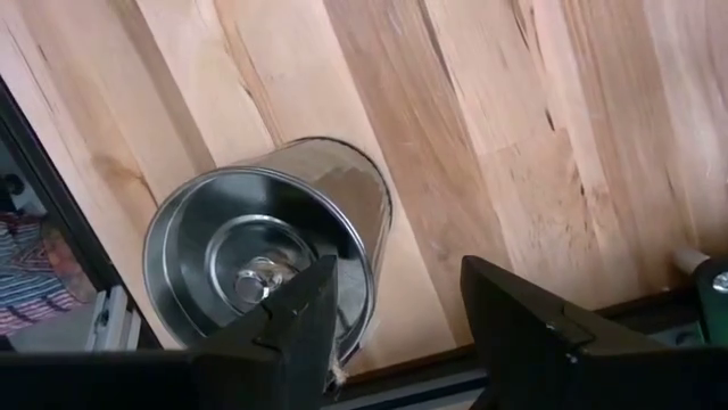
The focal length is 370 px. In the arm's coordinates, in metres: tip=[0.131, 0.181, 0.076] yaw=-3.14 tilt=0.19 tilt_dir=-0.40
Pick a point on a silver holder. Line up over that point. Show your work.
Silver holder: at (267, 256)
Where the gripper would land: (421, 190)
Gap right in the picture ≈ -0.044 m
Gap up in the picture ≈ -0.001 m
Picture right, in the arm's axes = (cos(yaw), sin(yaw)) = (cos(-3.14), sin(-3.14)) = (-1.000, -0.002)
Picture up, in the arm's axes = (-sin(yaw), cos(yaw)) = (0.002, -1.000)
Move = gap right × picture right + gap up × picture up = -0.044 × (-1.000, -0.002) + (-0.001) × (0.002, -1.000) = (0.044, 0.001) m
Goal = tip + move = (0.131, 0.181) + (0.044, 0.001) = (0.175, 0.182) m
Distance to move = √(0.044² + 0.001²) = 0.044 m
Lined up before the move (within 0.02 m)? 0.044 ≥ 0.02, so no
